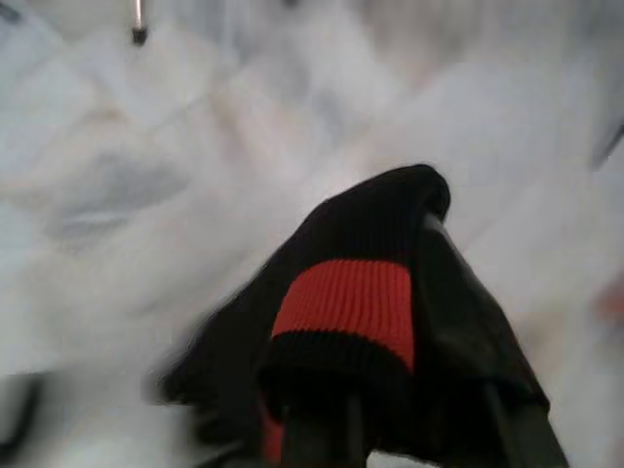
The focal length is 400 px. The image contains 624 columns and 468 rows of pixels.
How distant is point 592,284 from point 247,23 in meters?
0.948

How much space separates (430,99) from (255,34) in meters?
0.424

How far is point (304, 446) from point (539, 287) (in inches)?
35.20

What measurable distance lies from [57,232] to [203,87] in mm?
408

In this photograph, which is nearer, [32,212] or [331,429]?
[331,429]

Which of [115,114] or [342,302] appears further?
[115,114]

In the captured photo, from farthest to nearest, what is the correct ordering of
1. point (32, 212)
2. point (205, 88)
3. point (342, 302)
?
point (205, 88), point (32, 212), point (342, 302)

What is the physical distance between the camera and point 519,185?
86.7cm

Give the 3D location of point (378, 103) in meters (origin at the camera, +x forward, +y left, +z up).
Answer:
(0.883, -0.146, 0.285)

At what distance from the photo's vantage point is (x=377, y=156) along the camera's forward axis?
847 mm

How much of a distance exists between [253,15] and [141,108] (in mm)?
342

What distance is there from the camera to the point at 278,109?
0.851 m

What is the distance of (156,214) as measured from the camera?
75.6 cm

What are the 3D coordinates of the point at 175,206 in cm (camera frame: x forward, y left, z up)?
(76.5, 26.7, 4.9)

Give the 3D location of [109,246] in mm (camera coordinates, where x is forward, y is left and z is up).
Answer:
(726, 374, -27)

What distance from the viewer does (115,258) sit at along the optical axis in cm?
72.1

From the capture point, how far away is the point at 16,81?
824 millimetres

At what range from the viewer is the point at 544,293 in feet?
2.680

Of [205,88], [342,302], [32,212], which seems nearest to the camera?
[342,302]

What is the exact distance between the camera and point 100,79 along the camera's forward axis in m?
0.835

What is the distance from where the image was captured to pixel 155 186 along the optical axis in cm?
77.2

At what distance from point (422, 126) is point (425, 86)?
0.349 feet
